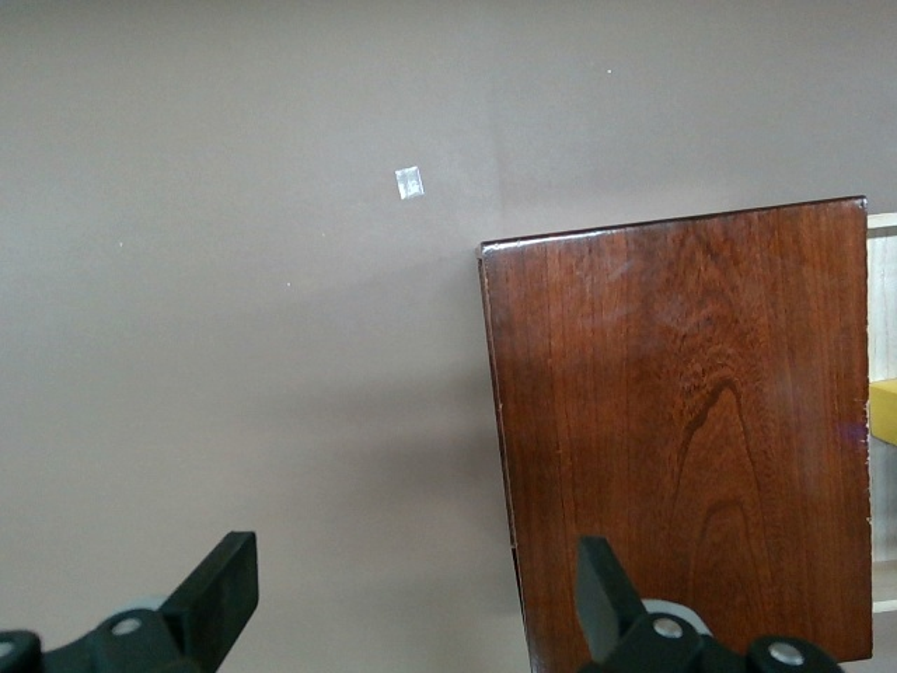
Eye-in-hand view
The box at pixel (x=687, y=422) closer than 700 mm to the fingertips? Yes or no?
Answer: yes
